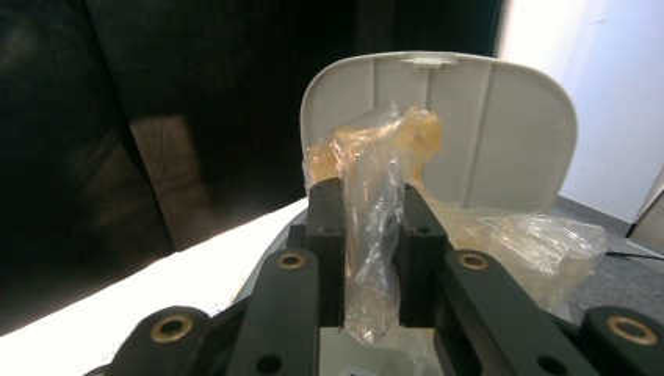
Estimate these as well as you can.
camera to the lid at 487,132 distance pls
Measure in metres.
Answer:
0.201 metres from the camera.
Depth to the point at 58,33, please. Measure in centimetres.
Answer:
Depth: 79.3 centimetres.
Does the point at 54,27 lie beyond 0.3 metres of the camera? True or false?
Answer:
True
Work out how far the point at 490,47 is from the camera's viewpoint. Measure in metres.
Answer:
The camera is 1.312 metres from the point at 490,47.
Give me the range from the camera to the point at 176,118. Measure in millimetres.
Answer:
The camera is 1037 millimetres from the point at 176,118.
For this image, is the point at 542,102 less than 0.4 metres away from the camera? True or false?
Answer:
True
